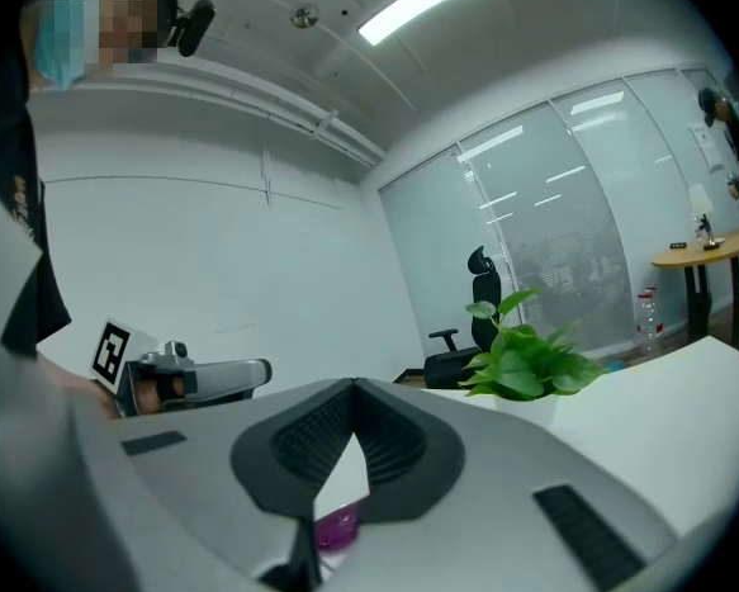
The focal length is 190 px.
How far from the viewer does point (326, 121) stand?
141.6cm

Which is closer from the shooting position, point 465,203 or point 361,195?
point 465,203

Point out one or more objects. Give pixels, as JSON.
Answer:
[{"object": "eggplant", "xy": [339, 526]}]

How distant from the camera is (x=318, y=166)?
81.76 inches

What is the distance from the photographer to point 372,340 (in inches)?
78.04

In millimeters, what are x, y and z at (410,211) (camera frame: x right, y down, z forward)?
(496, -1021, 2168)

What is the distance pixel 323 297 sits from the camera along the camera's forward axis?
1676 mm

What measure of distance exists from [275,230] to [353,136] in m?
1.43

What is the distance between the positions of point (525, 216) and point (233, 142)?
9.362 feet

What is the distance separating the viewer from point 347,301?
6.144ft

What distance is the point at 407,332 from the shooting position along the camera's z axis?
2397 millimetres

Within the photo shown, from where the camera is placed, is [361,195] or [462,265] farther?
[361,195]

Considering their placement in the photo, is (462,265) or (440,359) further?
(462,265)

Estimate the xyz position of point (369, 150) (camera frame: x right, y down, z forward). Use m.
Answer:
(0.020, -1.868, 2.088)

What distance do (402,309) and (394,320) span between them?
0.17m

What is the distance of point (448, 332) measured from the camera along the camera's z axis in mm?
1498

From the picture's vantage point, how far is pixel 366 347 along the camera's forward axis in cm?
190.5

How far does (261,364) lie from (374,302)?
200.7cm
